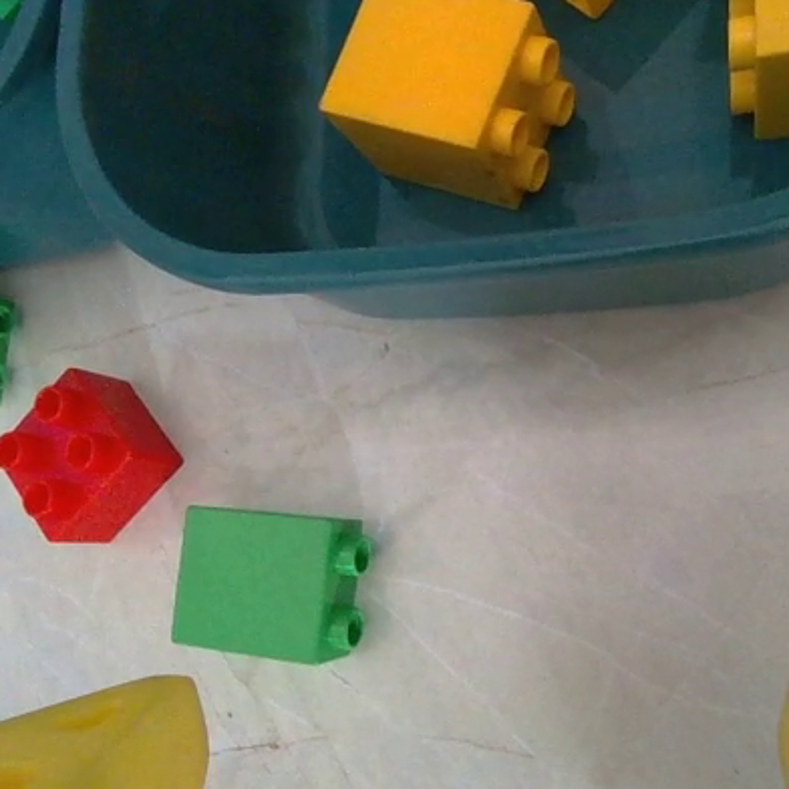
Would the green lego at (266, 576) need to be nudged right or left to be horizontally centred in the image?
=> Right.
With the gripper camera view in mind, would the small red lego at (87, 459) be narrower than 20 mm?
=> Nope.
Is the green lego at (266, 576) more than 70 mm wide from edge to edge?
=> Nope.
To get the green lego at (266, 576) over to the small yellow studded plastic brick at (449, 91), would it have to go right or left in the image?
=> Right.
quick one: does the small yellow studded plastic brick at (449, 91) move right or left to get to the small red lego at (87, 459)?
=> Left.
